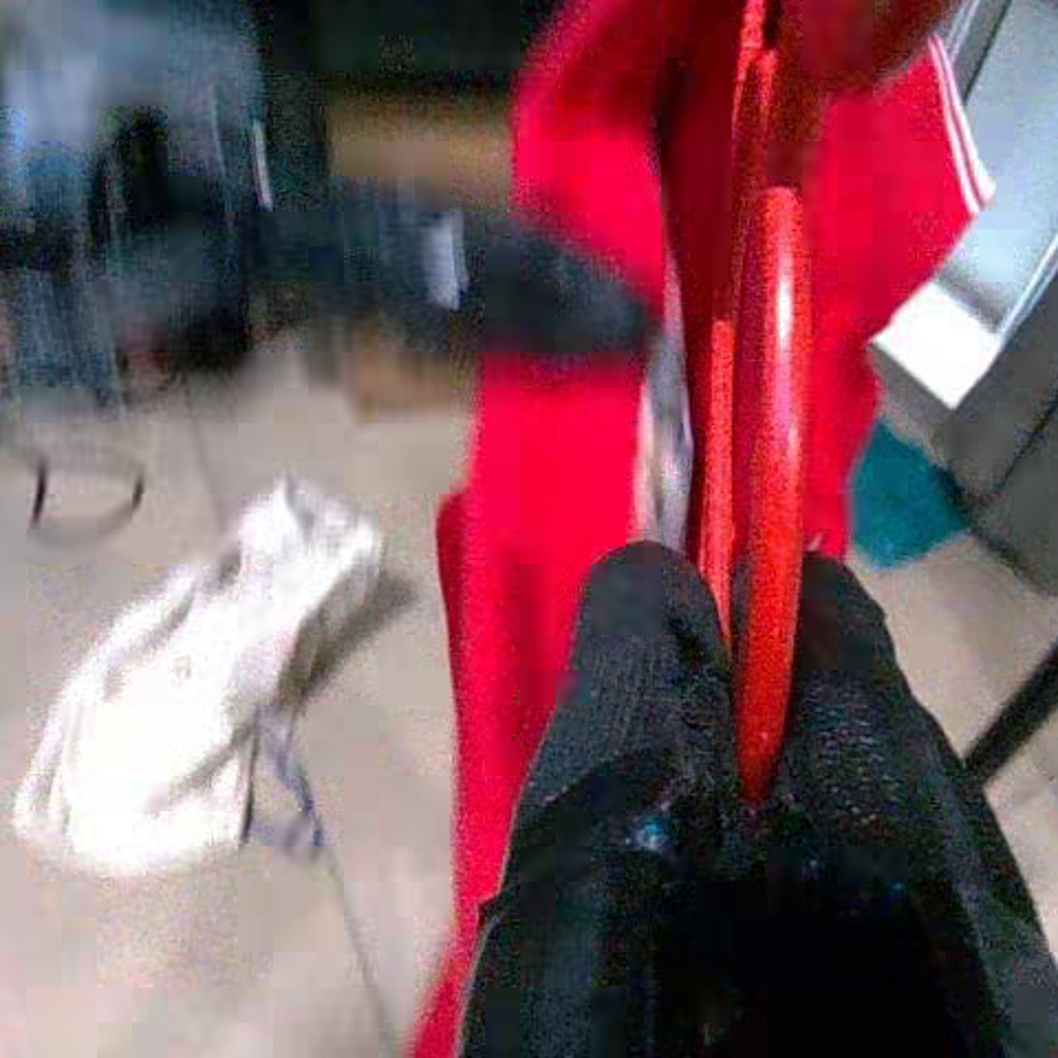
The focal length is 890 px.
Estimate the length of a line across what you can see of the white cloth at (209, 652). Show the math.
Physical span ≈ 48.4 cm
Edges: (95, 870), (300, 482)
Apparent span = sqrt((300 - 95)^2 + (870 - 482)^2) = 439 px
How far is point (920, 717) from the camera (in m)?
0.066
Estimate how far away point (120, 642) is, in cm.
95.2
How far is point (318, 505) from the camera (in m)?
1.131
